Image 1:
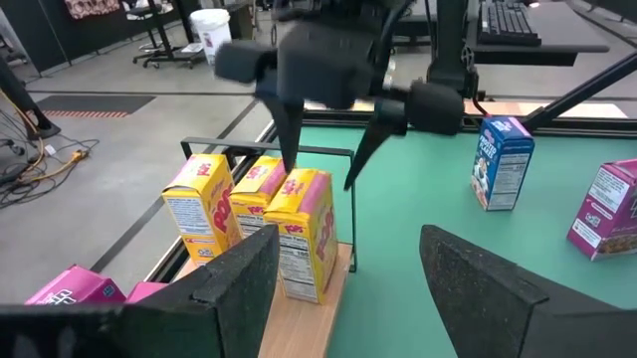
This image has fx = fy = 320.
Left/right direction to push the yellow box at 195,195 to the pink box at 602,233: right.
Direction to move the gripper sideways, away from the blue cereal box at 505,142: left.
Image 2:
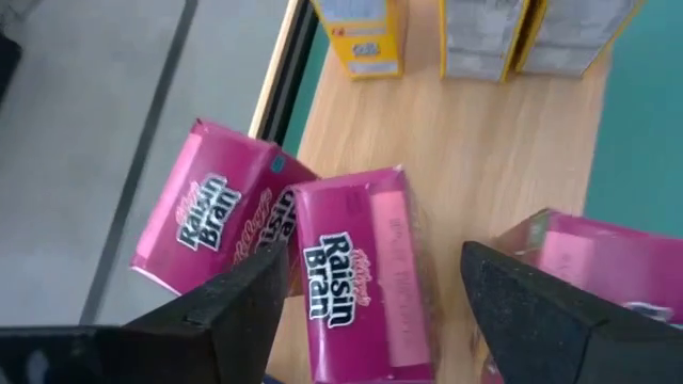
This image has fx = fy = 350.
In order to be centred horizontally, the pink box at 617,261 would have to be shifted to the left.
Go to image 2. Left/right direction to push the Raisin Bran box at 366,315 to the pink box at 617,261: right.
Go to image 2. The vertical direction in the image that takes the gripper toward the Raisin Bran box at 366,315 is down.
